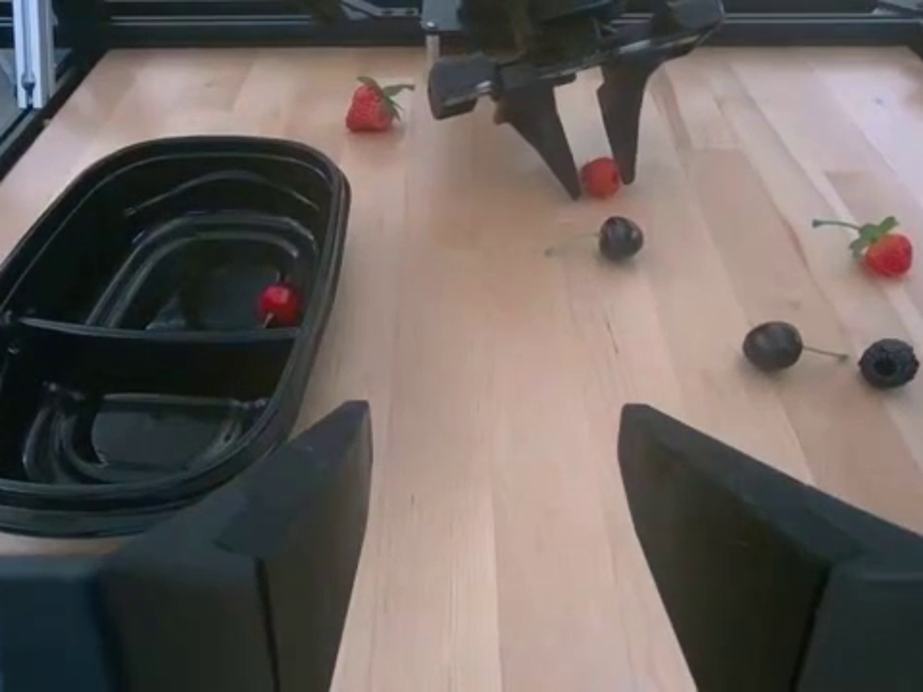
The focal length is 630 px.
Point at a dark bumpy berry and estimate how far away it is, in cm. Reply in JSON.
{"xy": [889, 358], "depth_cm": 29.6}
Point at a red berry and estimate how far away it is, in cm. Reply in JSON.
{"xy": [598, 173], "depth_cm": 40.4}
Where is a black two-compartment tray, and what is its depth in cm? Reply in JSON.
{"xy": [116, 383], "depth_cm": 29.4}
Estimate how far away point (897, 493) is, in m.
0.269
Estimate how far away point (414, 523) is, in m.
0.262
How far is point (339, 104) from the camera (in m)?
0.497
